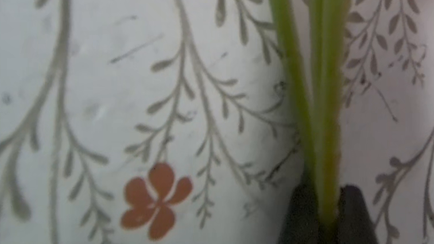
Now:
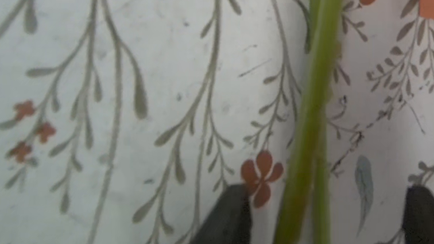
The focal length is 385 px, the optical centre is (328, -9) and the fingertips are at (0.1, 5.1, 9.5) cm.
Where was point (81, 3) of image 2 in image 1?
out of view
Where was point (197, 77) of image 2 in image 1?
[36, 67]
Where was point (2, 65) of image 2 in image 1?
out of view
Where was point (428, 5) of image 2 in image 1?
out of view
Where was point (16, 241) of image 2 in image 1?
out of view
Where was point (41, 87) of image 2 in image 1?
out of view
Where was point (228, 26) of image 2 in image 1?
out of view
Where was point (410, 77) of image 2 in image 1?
[375, 52]
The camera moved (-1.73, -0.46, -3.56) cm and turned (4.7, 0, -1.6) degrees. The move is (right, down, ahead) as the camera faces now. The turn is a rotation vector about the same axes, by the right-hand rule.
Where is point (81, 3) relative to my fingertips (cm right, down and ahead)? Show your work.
In image 1: out of view, so can't triangulate
Depth by eye: about 8.9 cm
Right of the camera = (x - centre x) * depth / focal length = (81 - 328) * 8.9 / 385 = -5.7 cm
Down from the camera = (y - centre y) * depth / focal length = (3 - (-9)) * 8.9 / 385 = 0.3 cm
Offset = (right, down, depth) - fingertips = (-5.7, 0.3, 8.9) - (0.1, 5.1, 9.5) = (-5.8, -4.8, -0.6) cm
If I closed now, would that point be between the fingertips? no
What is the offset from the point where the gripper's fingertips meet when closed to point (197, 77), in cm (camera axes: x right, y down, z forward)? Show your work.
In image 1: (36, 67)
Lens distortion: small
Without the rotation = (36, 67) rotated by (-4.7, 0, 1.6) degrees = (28, 92)
Shift in x = 28 - 197 = -169 px
Pixels from centre = 28 - 328 = -300 px
Depth = (focal length * move right - pixels from centre * move ahead) / shift = (385 * (-1.73) - (-300) * (-3.56)) / (-169) = (-666.05 - 1068) / (-169) = -1734.05 / (-169) = 10.3 cm
Right of the camera = (x - centre x) * depth / focal length = (197 - 328) * 10.3 / 385 = -3.5 cm
Down from the camera = (y - centre y) * depth / focal length = (77 - (-9)) * 10.3 / 385 = 2.3 cm
Offset = (right, down, depth) - fingertips = (-3.5, 2.3, 10.3) - (0.1, 5.1, 9.5) = (-3.6, -2.8, 0.8) cm
If I closed now, would that point be between the fingertips? no
